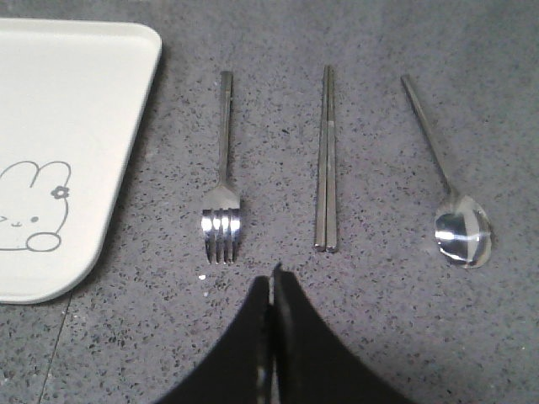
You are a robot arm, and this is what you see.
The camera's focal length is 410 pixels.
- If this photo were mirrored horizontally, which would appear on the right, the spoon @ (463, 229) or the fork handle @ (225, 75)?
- The fork handle.
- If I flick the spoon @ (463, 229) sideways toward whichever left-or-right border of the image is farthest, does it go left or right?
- Left.
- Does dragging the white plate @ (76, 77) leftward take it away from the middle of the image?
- Yes.
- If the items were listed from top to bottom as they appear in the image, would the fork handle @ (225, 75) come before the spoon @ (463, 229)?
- Yes.
